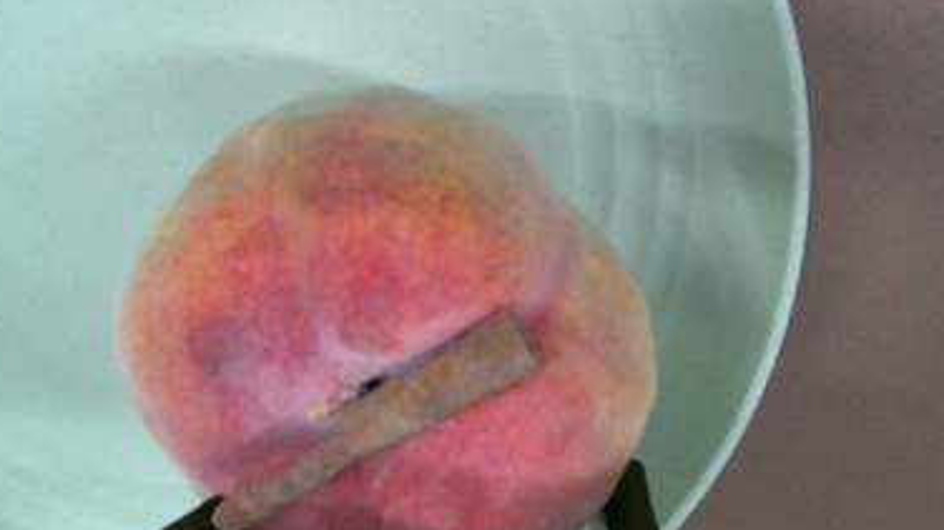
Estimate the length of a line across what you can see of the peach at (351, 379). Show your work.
True size ≈ 6.0 cm
Edge pixels: (216, 493), (565, 201)
Size in pixels = √((565 − 216)² + (493 − 201)²) = 455 px
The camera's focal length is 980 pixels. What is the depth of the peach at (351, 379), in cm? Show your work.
Distance from the camera = focal length × true size ÷ size in pixels = 980 × 6.0 ÷ 455 = 12.9 cm
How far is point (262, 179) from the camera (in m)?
0.126
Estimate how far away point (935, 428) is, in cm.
20.7
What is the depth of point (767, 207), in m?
0.181
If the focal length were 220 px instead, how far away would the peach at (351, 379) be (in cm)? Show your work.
Distance from the camera = focal length × true size ÷ size in pixels = 220 × 6.0 ÷ 455 = 2.9 cm
